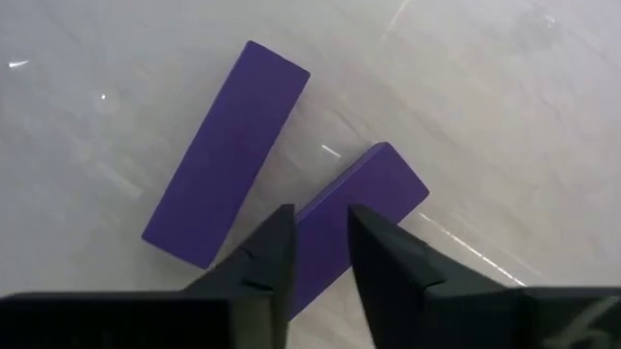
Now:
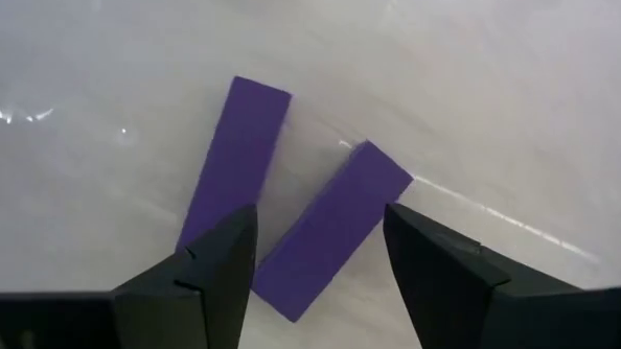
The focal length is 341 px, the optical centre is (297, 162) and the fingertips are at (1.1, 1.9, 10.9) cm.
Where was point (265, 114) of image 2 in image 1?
[276, 90]
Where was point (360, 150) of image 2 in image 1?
[376, 151]
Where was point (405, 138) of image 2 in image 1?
[423, 146]
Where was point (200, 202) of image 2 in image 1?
[182, 182]
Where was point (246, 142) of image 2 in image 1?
[248, 120]
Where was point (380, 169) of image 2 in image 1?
[396, 176]
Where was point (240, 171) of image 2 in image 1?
[236, 153]
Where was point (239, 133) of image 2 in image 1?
[243, 107]
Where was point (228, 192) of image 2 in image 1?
[217, 175]
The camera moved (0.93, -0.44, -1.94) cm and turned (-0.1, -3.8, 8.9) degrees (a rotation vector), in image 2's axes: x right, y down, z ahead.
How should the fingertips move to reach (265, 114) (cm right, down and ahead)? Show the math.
Same point in image 1: (276, 90)
Lens distortion: small
Corrected for the turn = (276, 90) rotated by (0.1, 3.8, -8.9) degrees = (288, 92)
Parallax in x = 288 - 265 = 23 px
Pixels from centre = 288 - 297 = -9 px
Depth = (focal length * move right - pixels from centre * move ahead) / parallax = (341 * 0.93 - (-9) * (-1.94)) / 23 = (317.13 - 17.46) / 23 = 299.67 / 23 = 13.0 cm
Right of the camera = (x - centre x) * depth / focal length = (265 - 297) * 13.0 / 341 = -1.2 cm
Down from the camera = (y - centre y) * depth / focal length = (114 - 162) * 13.0 / 341 = -1.8 cm
From the fingertips = (right, down, depth) - fingertips = (-1.2, -1.8, 13.0) - (1.1, 1.9, 10.9) = (-2.3, -3.7, 2.1) cm
Between the fingers? no
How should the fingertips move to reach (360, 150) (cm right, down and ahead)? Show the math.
Same point in image 1: (376, 151)
Lens distortion: small
Corrected for the turn = (376, 151) rotated by (0.1, 3.8, -8.9) degrees = (397, 136)
Parallax in x = 397 - 360 = 37 px
Pixels from centre = 397 - 297 = 100 px
Depth = (focal length * move right - pixels from centre * move ahead) / parallax = (341 * 0.93 - 100 * (-1.94)) / 37 = (317.13 - (-194)) / 37 = 511.13 / 37 = 13.8 cm
Right of the camera = (x - centre x) * depth / focal length = (360 - 297) * 13.8 / 341 = 2.5 cm
Down from the camera = (y - centre y) * depth / focal length = (150 - 162) * 13.8 / 341 = -0.5 cm
From the fingertips = (right, down, depth) - fingertips = (2.5, -0.5, 13.8) - (1.1, 1.9, 10.9) = (1.4, -2.4, 2.9) cm
Between the fingers? no
